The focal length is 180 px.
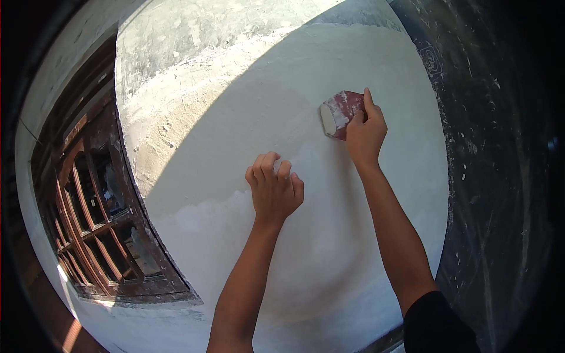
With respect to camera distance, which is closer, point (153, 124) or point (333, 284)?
point (153, 124)

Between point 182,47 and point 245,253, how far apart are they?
0.46m

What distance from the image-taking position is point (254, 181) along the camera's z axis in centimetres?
32.4

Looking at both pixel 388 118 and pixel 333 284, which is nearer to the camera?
pixel 388 118

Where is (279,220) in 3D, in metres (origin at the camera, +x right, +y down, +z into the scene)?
(-0.005, 0.075, 0.338)

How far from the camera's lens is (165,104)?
11.97 inches

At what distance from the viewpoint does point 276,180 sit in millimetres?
312

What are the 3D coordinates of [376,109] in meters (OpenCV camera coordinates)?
(0.167, -0.127, 0.271)

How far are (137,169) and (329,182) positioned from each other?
1.445 feet

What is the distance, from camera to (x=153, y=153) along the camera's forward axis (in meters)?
0.32

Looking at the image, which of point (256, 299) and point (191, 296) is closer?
point (256, 299)

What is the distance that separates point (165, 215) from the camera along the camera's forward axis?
0.34 meters

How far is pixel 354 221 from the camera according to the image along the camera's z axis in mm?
405

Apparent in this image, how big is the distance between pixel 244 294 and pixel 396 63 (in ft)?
2.14

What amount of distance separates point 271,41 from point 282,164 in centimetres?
28.5

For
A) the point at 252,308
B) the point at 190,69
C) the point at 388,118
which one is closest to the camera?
the point at 252,308

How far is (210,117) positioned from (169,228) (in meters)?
0.27

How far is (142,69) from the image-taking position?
10.75 inches

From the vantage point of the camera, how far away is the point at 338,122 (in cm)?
33.5

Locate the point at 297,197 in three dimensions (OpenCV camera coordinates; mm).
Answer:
(29, 32, 340)

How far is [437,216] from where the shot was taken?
458 mm

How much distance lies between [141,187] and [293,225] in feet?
1.20

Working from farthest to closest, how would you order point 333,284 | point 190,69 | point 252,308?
1. point 333,284
2. point 190,69
3. point 252,308
